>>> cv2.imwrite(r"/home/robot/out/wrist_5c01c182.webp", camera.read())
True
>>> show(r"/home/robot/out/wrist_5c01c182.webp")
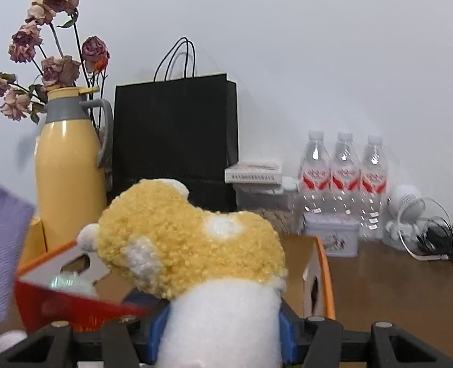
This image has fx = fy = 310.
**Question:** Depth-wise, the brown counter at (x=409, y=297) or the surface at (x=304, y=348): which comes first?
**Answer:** The surface at (x=304, y=348).

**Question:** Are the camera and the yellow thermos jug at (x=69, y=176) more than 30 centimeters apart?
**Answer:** Yes.

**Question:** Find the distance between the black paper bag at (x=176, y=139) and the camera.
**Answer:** ~60.2 centimeters.

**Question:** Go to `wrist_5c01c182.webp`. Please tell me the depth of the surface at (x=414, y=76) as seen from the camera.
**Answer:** ~58.3 centimeters.

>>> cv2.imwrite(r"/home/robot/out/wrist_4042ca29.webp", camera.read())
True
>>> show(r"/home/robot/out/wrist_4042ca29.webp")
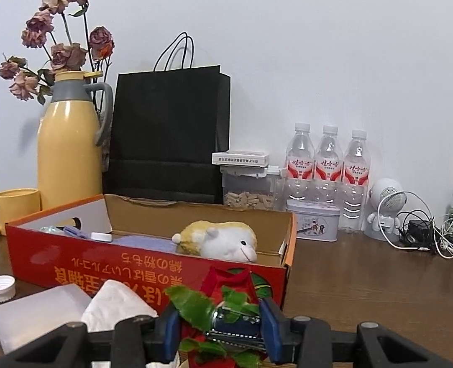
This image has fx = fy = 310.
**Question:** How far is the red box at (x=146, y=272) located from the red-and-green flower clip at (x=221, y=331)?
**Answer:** ~15.9 centimeters.

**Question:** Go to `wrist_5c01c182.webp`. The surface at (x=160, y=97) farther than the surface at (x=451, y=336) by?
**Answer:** ~34.2 centimeters.

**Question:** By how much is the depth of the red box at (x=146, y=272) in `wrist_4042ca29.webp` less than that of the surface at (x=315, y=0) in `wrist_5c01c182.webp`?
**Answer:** 34.4 centimeters.

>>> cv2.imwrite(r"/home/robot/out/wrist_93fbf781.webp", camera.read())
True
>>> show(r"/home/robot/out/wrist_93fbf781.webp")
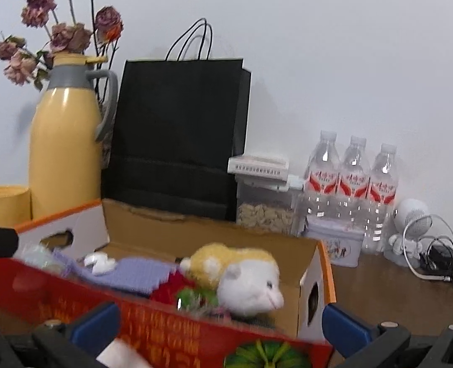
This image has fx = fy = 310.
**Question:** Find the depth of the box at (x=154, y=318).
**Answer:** ~19.1 centimeters.

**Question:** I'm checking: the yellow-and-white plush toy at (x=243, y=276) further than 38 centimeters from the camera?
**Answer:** No.

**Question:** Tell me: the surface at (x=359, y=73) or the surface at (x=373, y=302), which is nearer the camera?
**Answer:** The surface at (x=373, y=302).

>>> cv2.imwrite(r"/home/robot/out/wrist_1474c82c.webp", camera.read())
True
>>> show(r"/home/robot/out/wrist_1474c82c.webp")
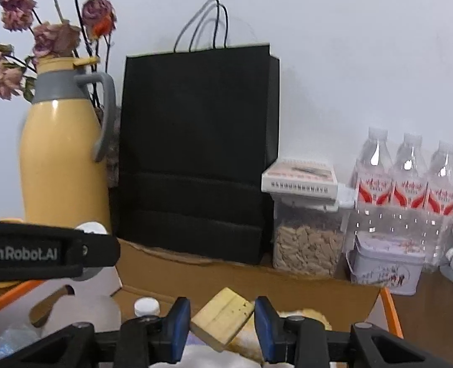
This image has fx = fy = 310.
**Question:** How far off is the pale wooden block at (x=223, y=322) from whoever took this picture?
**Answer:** ~13.0 centimeters.

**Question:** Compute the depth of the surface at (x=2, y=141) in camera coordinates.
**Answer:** ~77.2 centimeters.

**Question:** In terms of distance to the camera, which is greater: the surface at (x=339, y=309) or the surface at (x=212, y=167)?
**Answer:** The surface at (x=212, y=167).

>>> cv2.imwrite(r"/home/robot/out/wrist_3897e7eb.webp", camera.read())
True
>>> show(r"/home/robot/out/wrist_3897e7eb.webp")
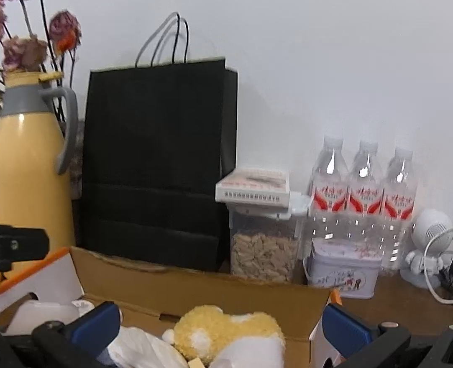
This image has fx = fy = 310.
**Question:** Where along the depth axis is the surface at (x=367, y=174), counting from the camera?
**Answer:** ~48.7 centimeters.

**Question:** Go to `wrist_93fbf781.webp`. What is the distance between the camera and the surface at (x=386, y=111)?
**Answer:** ~58.2 centimeters.

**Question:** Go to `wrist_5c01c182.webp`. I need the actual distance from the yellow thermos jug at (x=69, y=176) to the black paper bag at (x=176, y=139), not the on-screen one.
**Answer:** ~21.6 centimeters.

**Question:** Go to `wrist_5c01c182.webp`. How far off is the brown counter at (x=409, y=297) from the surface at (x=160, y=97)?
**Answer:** ~56.9 centimeters.

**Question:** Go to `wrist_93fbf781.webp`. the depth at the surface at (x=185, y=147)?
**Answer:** ~56.8 centimeters.

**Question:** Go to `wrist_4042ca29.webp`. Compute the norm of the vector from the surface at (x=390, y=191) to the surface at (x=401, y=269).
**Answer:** ~21.2 centimeters.

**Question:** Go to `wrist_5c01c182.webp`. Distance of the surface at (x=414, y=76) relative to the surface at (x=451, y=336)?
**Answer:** ~55.3 centimeters.

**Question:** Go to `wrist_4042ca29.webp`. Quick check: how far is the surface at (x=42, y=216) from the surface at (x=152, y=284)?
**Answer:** ~22.0 centimeters.

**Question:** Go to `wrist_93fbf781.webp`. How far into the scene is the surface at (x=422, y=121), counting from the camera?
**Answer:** ~56.4 centimeters.

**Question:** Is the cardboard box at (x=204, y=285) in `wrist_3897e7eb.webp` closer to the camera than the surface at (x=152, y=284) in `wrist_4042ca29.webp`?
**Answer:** No.

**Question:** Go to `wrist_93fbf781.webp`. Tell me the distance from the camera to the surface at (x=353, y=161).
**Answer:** ~58.6 centimeters.

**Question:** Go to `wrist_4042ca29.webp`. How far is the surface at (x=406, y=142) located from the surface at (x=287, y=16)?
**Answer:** ~40.8 centimeters.

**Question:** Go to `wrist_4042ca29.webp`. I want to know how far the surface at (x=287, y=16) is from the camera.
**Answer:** ~67.0 centimeters.

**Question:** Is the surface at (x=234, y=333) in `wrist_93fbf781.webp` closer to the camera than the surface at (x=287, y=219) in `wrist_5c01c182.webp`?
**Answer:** Yes.

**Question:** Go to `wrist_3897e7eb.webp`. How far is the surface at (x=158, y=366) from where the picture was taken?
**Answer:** ~18.6 centimeters.

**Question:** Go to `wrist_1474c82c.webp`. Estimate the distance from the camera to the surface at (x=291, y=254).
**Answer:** ~43.3 centimeters.

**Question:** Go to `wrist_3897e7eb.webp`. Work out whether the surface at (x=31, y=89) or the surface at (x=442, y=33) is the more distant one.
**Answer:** The surface at (x=442, y=33).

